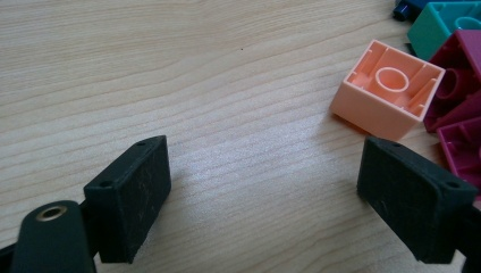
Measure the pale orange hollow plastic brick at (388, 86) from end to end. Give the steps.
Real span ≈ 3.6 cm
Endpoints: (367, 130), (405, 54)
Apparent span = √((405 − 367)² + (130 − 54)²) = 85 px
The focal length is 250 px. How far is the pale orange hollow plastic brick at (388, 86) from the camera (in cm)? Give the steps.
Distance = focal length × real span ÷ apparent span = 250 × 3.6 ÷ 85 = 10.6 cm
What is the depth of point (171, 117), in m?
0.119
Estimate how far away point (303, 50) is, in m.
0.140
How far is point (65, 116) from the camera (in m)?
0.119
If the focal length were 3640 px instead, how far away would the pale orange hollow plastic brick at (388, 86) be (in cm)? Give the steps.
Distance = focal length × real span ÷ apparent span = 3640 × 3.6 ÷ 85 = 154.2 cm
